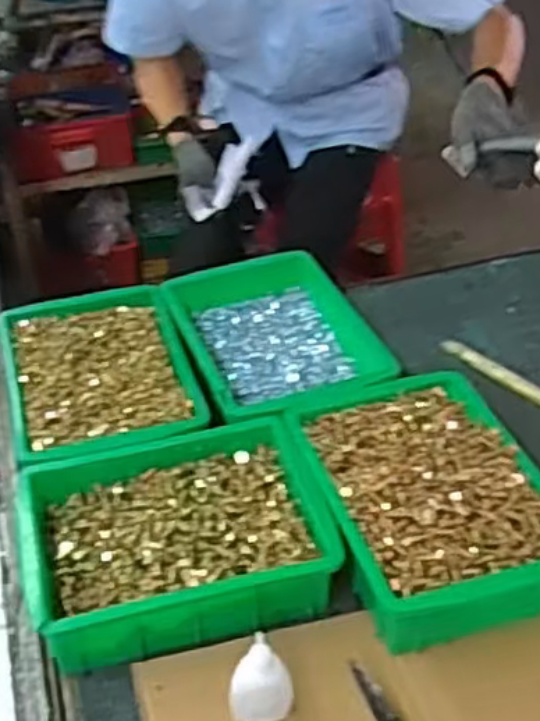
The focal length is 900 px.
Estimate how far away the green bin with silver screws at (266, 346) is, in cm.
97.0
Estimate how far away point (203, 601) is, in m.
0.739
